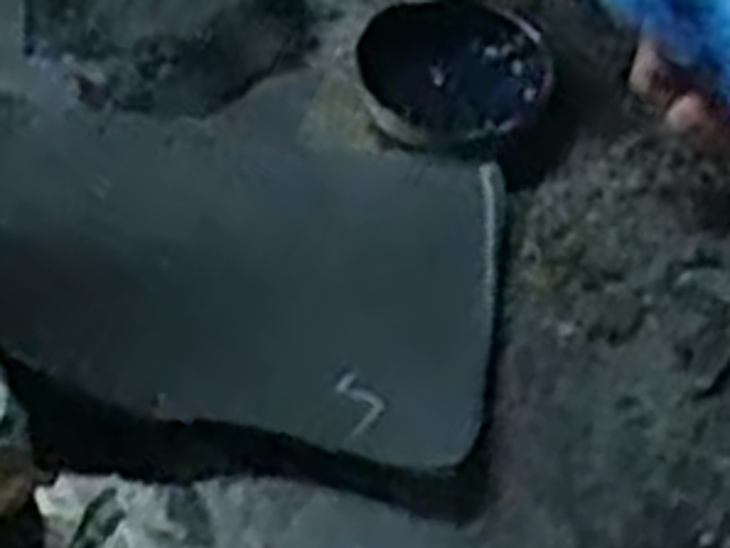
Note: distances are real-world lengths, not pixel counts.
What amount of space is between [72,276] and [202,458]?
41 millimetres

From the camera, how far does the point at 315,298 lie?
0.337 m

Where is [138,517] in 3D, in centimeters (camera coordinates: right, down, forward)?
(-3.8, 4.1, 31.0)

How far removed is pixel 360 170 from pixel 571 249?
0.045 metres

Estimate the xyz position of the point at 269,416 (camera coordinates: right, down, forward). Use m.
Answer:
(-0.017, 0.025, 0.315)

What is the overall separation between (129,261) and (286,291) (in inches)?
1.17

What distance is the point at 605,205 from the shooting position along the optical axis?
0.363 m

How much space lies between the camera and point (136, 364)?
12.42 inches

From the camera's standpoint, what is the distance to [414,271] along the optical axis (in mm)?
346

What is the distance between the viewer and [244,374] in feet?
1.053

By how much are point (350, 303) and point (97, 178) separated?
0.056m

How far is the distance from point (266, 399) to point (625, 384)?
0.068 metres

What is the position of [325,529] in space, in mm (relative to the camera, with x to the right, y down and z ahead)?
(-7, 44, 311)

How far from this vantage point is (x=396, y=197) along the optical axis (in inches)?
14.10

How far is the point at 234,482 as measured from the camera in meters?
0.315

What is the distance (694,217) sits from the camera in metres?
0.362

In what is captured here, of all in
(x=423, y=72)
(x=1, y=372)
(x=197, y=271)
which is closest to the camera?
(x=1, y=372)

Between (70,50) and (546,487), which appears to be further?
(70,50)

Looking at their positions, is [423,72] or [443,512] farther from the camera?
[423,72]

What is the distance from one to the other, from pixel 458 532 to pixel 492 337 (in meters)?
0.042

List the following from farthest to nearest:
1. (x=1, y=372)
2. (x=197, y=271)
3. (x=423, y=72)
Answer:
(x=423, y=72), (x=197, y=271), (x=1, y=372)

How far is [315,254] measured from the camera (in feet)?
1.133

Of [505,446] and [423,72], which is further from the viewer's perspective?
[423,72]
